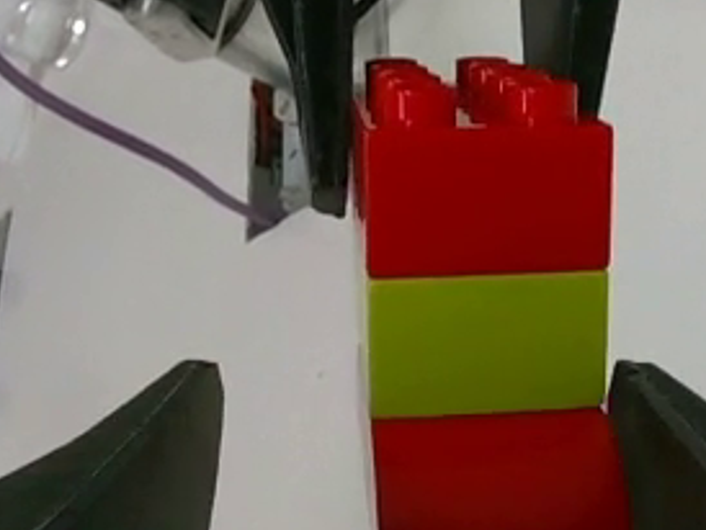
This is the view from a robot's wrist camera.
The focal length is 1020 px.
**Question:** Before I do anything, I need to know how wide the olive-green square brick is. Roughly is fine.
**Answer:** About 2 cm

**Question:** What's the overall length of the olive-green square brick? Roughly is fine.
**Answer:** About 3 cm

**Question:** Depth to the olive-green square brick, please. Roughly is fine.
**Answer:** About 13 cm

